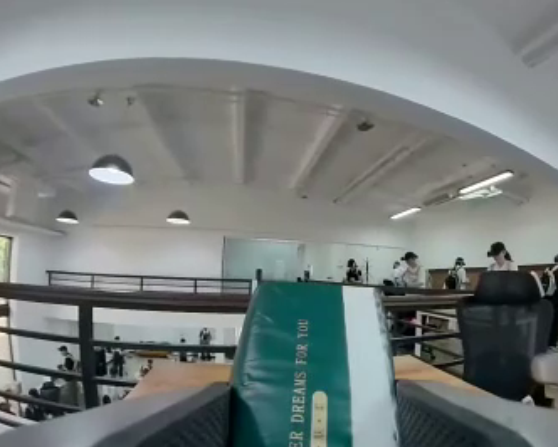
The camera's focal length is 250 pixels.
Q: i need the depth for point 456,79
Answer in a sentence.
A: The depth is 1.50 meters.
Q: Point 500,175 from point 392,56, distance? Tell me briefly.
A: Roughly 3.55 meters.
Q: what is distance of point 365,105 to the camera
Tell me briefly.
A: 1.48 meters or so.
Q: Determine whether point 199,205 or point 320,46 is closer to the camera. Answer in a sentence.
A: Point 320,46 sits closer.
